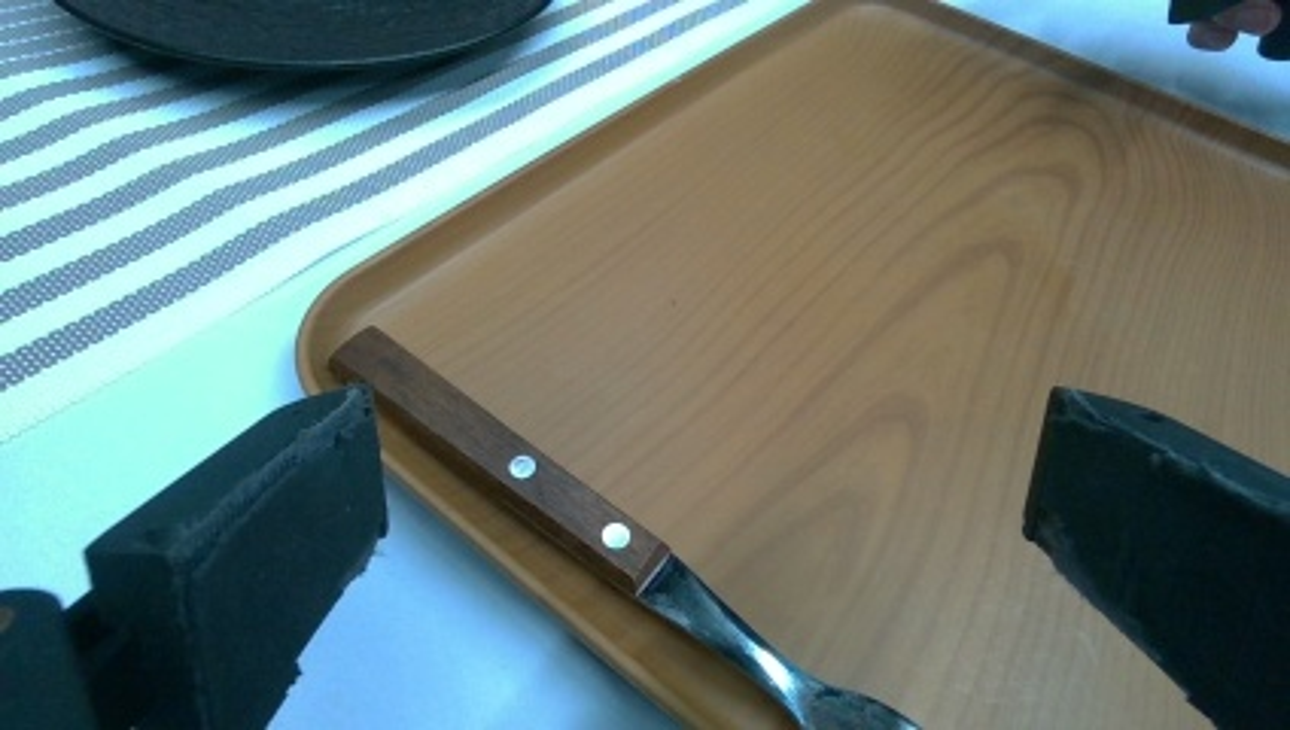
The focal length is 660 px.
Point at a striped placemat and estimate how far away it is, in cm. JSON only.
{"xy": [196, 174], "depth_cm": 21.9}
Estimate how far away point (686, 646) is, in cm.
14.3
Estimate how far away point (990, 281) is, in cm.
23.2
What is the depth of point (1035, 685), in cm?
14.7
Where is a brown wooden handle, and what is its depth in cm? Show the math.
Pixel: (467, 439)
Endpoints: (478, 485), (516, 434)
Size in the image = √((516 - 478)² + (485 - 434)²) = 64 px
Physical size ≈ 1.5 cm
Distance from the camera = focal length × physical size / size in the image = 660 × 1.5 / 64 = 15.5 cm
